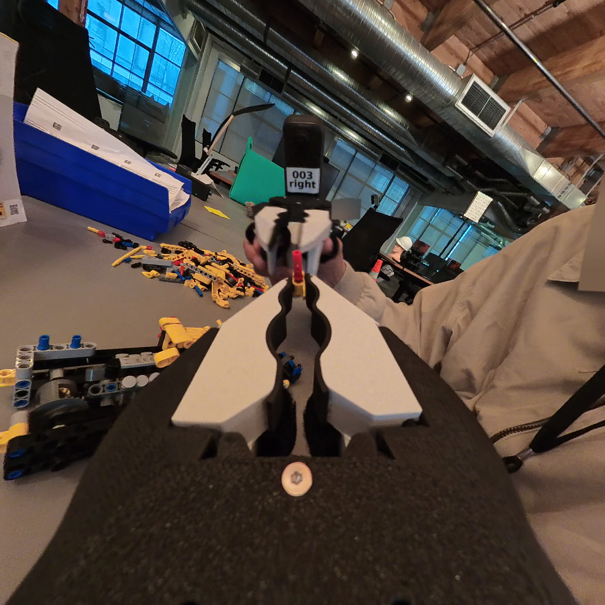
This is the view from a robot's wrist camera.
Give me the depth of point x=43, y=133. (in cm) Roughly is fine. -> 35
How far do you reckon point x=11, y=228 is from point x=505, y=55? (in cm) Roughly is fine. -> 485
Point x=119, y=403 nearer to the lens than point x=237, y=27? Reply YES or NO. -> YES
Which of these two is further from the camera: point x=280, y=251, point x=11, y=228? -> point x=11, y=228
Which one is more distant from the lens: point x=505, y=55 or point x=59, y=52? -> point x=505, y=55
distance point x=237, y=27 and point x=280, y=251
(in cm) Roughly is fine. -> 633
